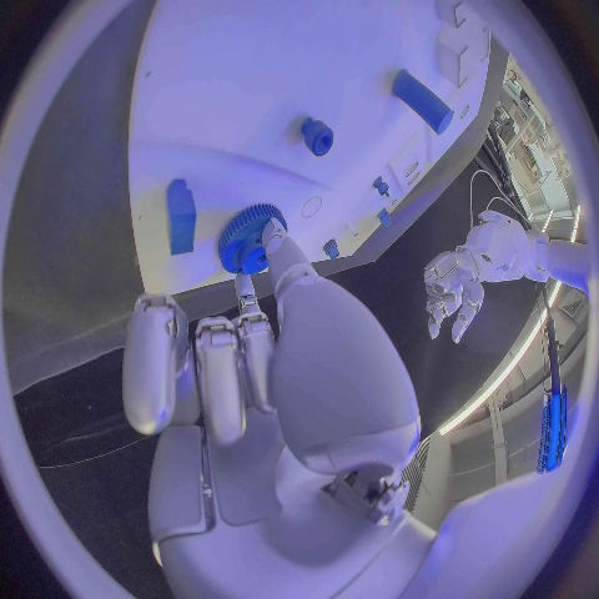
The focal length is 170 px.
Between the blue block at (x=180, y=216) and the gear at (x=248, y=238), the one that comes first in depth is the blue block.
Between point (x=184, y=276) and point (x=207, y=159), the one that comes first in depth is point (x=207, y=159).
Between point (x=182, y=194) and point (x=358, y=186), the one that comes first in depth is point (x=182, y=194).
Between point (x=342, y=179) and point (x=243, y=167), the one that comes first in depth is point (x=243, y=167).
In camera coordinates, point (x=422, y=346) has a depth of 834 millimetres.
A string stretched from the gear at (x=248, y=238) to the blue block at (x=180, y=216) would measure 62 millimetres.
